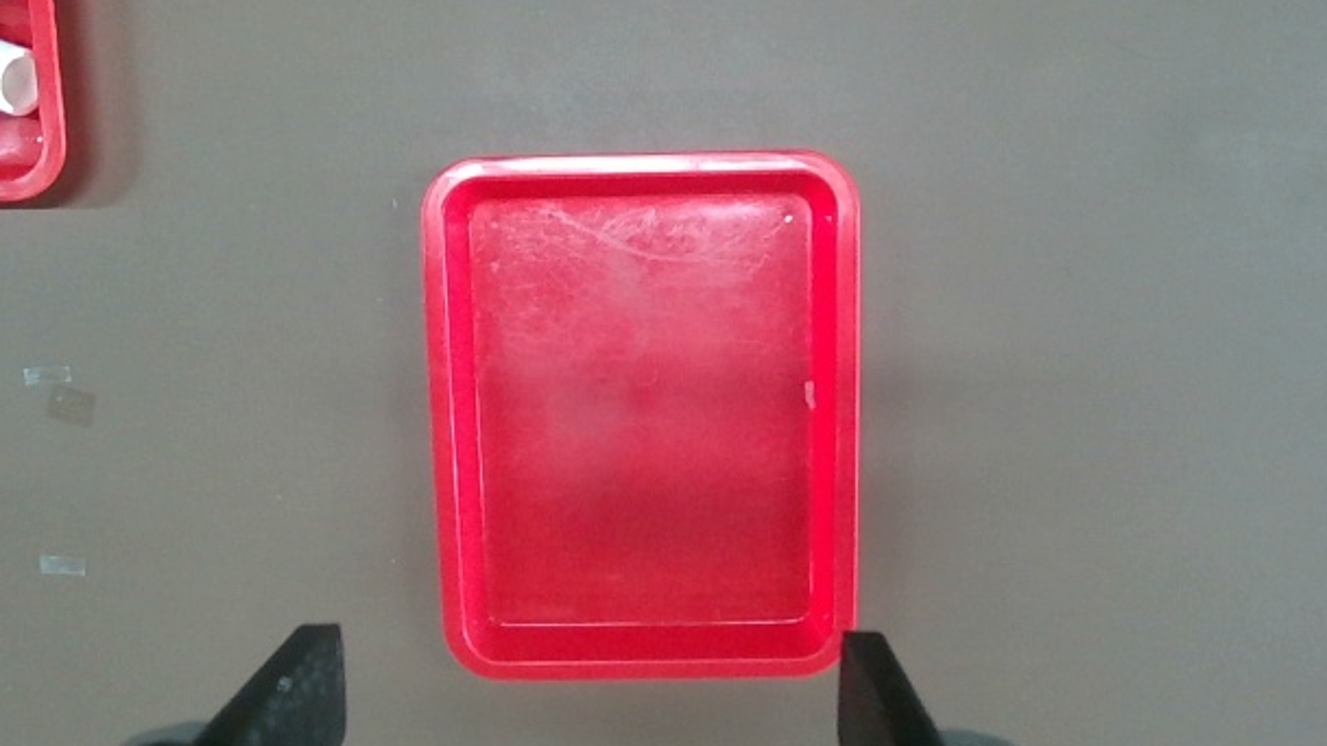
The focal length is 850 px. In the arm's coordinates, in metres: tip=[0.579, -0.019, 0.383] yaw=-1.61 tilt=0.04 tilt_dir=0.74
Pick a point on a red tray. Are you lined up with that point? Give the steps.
Red tray: pixel (638, 417)
Spot straight below the gripper: (648, 379)
Offset right in the image ≈ -0.007 m
Offset up in the image ≈ -0.024 m
Image right, in the arm's axes = (cos(yaw), sin(yaw)) = (cos(-1.61), sin(-1.61)) = (-0.039, -0.999)
Image up, in the arm's axes = (-sin(yaw), cos(yaw)) = (0.999, -0.039)
Move = offset right * image right + offset up * image up = -0.007 * (-0.039, -0.999) + (-0.024) * (0.999, -0.039) = (-0.024, 0.008) m
Target = tip + move = (0.579, -0.019) + (-0.024, 0.008) = (0.555, -0.011) m
Length of the move = sqrt((-0.024)^2 + 0.008^2) = 0.025 m
Lined up (within 0.02 m)? 0.025 >= 0.02, so no
